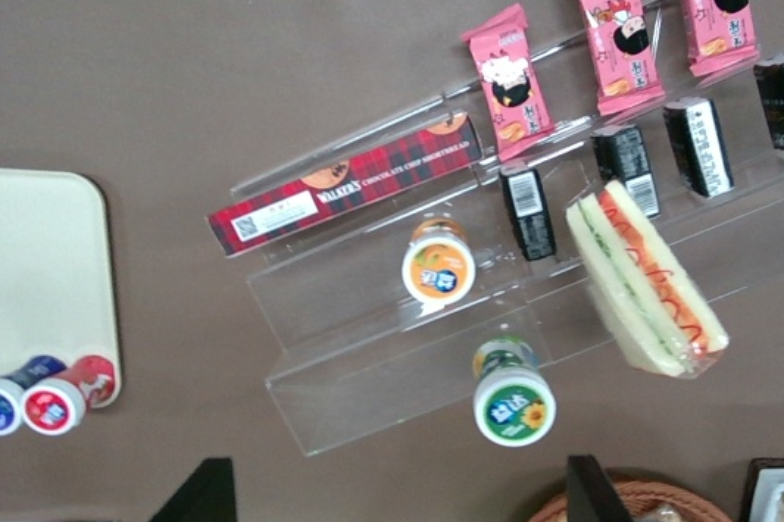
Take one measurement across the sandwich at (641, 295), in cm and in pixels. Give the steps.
True size ~ 15.1 cm
Edge pixels: (577, 201), (696, 374)
Size in pixels = sqrt((696 - 577)**2 + (374 - 201)**2) = 210 px
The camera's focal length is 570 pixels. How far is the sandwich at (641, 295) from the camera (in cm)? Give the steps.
Depth = focal length * true size / size in pixels = 570 * 15.1 / 210 = 41.0 cm
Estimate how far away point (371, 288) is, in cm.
60.7
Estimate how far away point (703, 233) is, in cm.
58.5
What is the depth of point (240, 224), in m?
0.485
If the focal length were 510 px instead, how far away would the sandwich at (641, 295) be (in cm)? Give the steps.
Depth = focal length * true size / size in pixels = 510 * 15.1 / 210 = 36.7 cm
